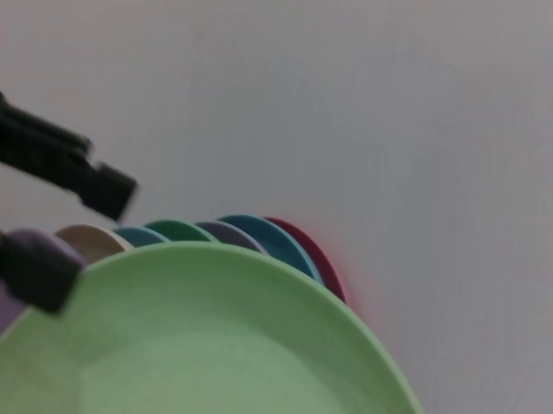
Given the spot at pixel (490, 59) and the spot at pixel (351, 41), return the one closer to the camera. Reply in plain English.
The spot at pixel (490, 59), by the look of it.
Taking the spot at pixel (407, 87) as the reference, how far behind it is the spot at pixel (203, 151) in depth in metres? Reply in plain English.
0.143 m behind.
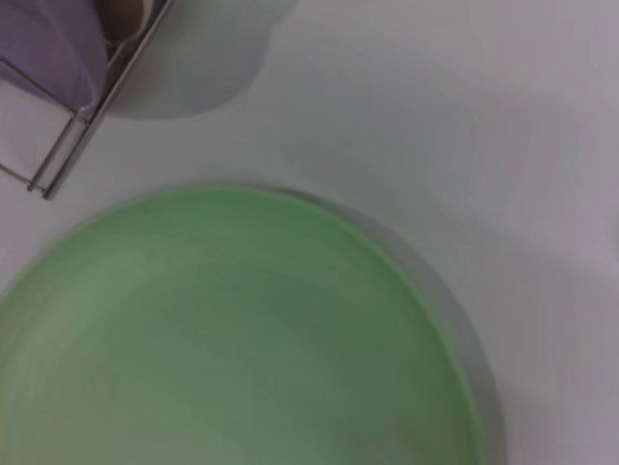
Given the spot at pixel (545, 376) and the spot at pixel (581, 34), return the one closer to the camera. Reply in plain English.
The spot at pixel (545, 376), by the look of it.
